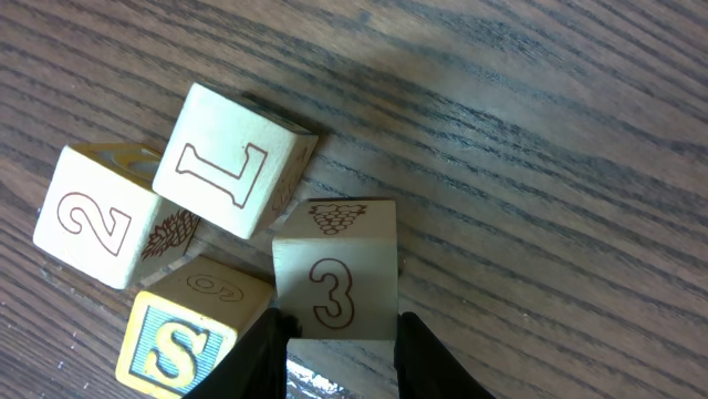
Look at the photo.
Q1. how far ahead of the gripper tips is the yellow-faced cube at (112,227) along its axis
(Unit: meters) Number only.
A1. 0.010

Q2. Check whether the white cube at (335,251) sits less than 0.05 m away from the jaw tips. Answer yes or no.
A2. Yes

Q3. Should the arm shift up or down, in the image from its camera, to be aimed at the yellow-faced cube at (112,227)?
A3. up

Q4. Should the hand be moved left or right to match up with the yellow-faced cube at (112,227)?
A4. left

